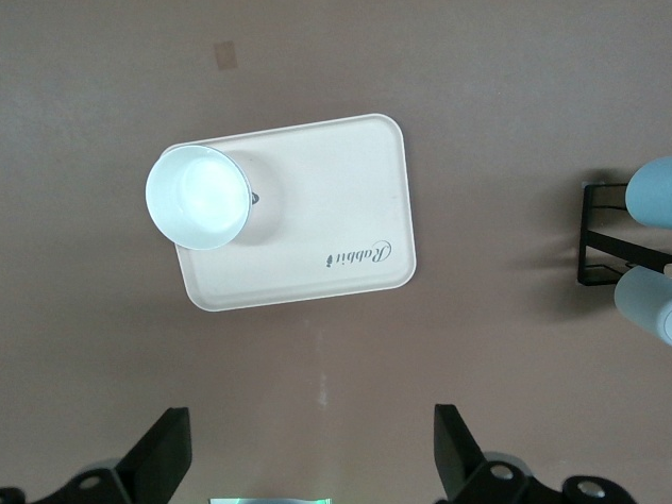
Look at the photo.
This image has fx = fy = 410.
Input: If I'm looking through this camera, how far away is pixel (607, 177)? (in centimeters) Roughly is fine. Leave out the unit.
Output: 51
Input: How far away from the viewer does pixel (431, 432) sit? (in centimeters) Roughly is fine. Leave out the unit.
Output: 60
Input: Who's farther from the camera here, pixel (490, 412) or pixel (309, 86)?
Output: pixel (490, 412)
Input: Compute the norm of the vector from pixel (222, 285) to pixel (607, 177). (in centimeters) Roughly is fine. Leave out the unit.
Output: 51
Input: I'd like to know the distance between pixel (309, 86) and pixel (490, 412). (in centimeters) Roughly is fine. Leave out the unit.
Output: 51
